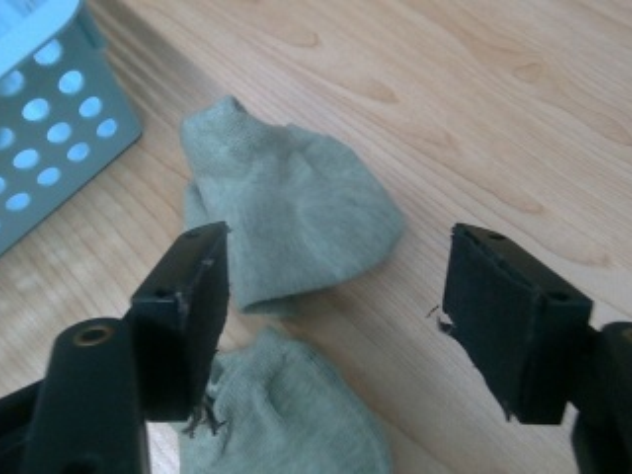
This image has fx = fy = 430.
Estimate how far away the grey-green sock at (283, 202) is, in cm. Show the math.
Actual span ≈ 8.8 cm
Edges: (220, 102), (334, 282)
Apparent span = sqrt((334 - 220)^2 + (282 - 102)^2) = 213 px
Depth = focal length * actual span / apparent span = 430 * 8.8 / 213 = 17.8 cm
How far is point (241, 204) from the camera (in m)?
0.177
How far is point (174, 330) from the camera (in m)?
0.070
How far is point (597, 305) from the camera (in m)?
0.175
